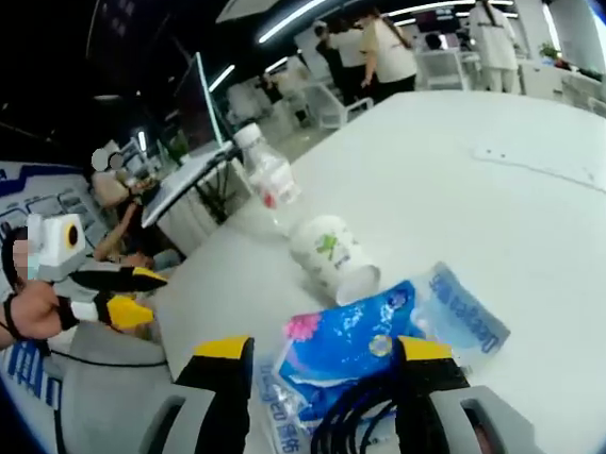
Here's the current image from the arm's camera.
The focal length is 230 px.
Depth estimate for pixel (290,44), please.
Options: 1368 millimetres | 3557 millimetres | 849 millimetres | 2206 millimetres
3557 millimetres
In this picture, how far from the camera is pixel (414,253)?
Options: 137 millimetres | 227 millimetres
227 millimetres
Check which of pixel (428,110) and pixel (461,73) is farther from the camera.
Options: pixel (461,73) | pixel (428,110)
pixel (461,73)
